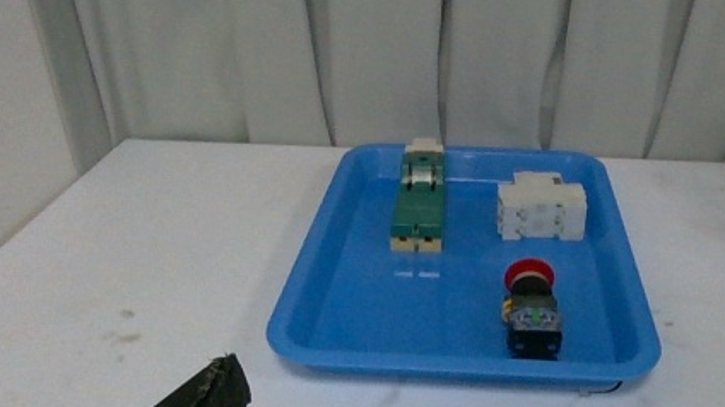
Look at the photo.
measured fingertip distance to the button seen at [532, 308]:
14.8 in
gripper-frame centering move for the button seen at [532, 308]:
right: 2.0 in, down: 8.6 in
